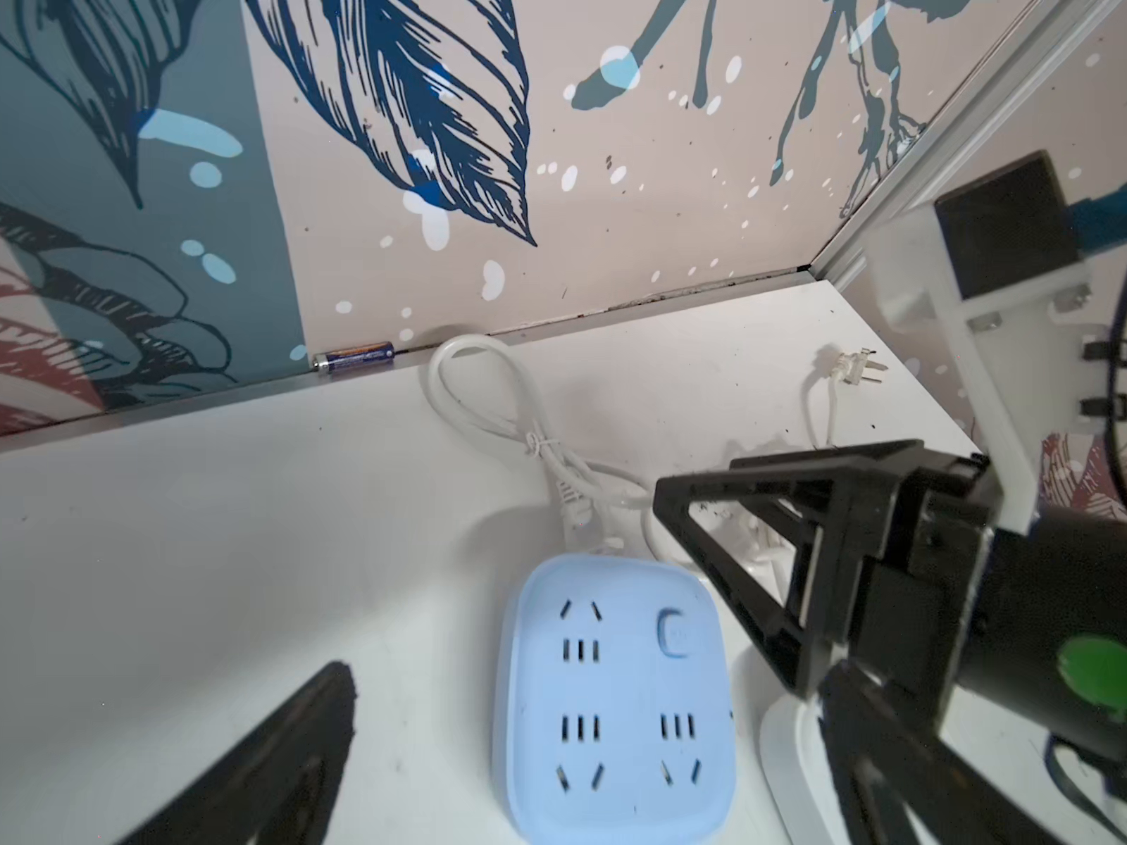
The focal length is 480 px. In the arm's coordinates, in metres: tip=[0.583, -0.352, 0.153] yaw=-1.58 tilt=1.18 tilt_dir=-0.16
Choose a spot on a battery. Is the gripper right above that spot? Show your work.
Battery: at (353, 357)
Going straight down, the gripper lands at: (463, 761)
Error right in the image ≈ -0.093 m
Error up in the image ≈ 0.183 m
Image right, in the arm's axes = (cos(yaw), sin(yaw)) = (cos(-1.58), sin(-1.58)) = (-0.009, -1.000)
Image up, in the arm's axes = (-sin(yaw), cos(yaw)) = (1.000, -0.009)
Move = error right × image right + error up × image up = -0.093 × (-0.009, -1.000) + 0.183 × (1.000, -0.009) = (0.184, 0.091) m
New position = tip + move = (0.583, -0.352) + (0.184, 0.091) = (0.767, -0.261) m
Length of the move = √(0.184² + 0.091²) = 0.205 m
Lined up (within 0.02 m)? 0.205 ≥ 0.02, so no
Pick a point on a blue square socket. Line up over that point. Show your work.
Blue square socket: at (616, 703)
Going straight down, the gripper lands at: (463, 761)
Error right in the image ≈ 0.052 m
Error up in the image ≈ 0.015 m
Image right, in the arm's axes = (cos(yaw), sin(yaw)) = (cos(-1.58), sin(-1.58)) = (-0.009, -1.000)
Image up, in the arm's axes = (-sin(yaw), cos(yaw)) = (1.000, -0.009)
Move = error right × image right + error up × image up = 0.052 × (-0.009, -1.000) + 0.015 × (1.000, -0.009) = (0.015, -0.052) m
New position = tip + move = (0.583, -0.352) + (0.015, -0.052) = (0.598, -0.404) m
Length of the move = √(0.015² + (-0.052)²) = 0.054 m
Already lined up (within 0.02 m)? 0.054 ≥ 0.02, so no
